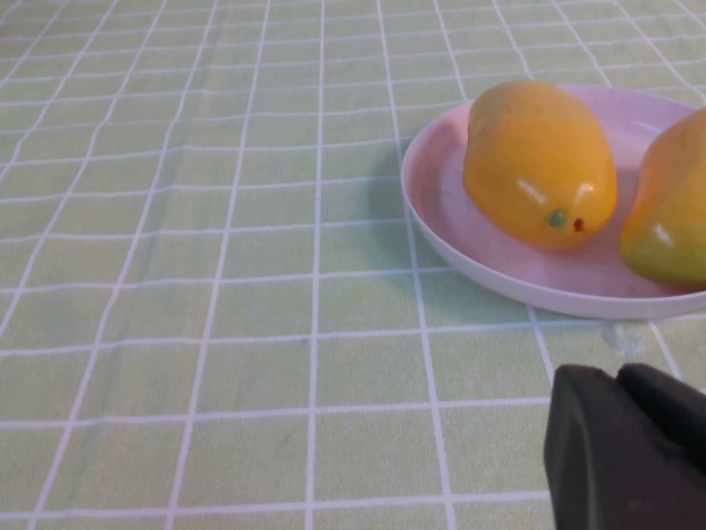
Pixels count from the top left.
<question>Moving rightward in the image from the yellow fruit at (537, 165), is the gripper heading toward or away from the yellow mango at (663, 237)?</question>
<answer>Toward.</answer>
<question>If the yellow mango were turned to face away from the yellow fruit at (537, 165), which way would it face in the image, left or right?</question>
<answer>Right.</answer>
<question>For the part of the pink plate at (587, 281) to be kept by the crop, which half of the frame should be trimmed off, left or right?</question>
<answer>Left.</answer>
